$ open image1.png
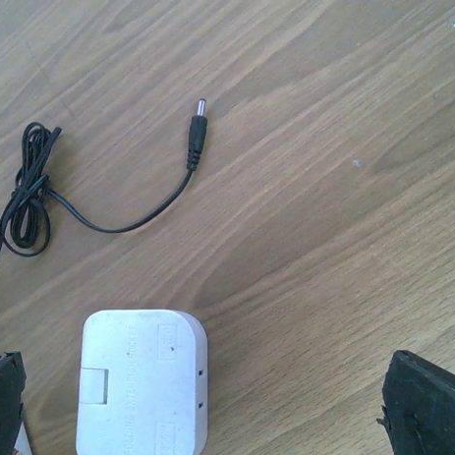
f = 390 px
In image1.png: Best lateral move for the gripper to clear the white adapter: right.
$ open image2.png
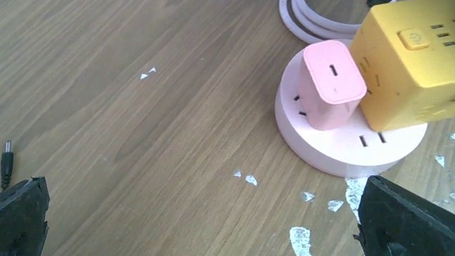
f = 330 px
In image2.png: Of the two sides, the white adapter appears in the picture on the right.
